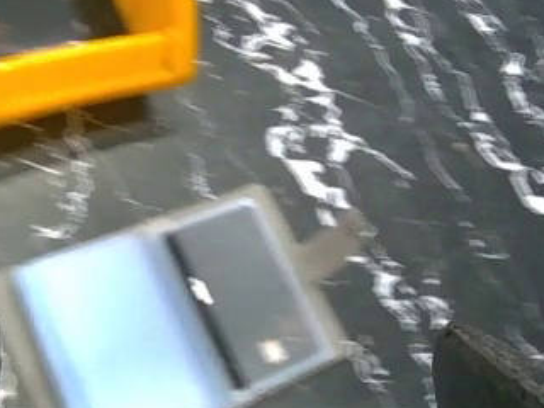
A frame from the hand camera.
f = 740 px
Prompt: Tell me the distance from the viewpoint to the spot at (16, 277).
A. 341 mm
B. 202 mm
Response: A

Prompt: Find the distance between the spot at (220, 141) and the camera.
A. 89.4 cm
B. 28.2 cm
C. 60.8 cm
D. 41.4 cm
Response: D

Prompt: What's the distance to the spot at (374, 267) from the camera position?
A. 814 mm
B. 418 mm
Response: B

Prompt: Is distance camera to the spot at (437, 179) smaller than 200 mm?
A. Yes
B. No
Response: B

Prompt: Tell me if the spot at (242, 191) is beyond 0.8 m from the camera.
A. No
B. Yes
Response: A

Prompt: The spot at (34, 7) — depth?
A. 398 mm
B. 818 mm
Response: A

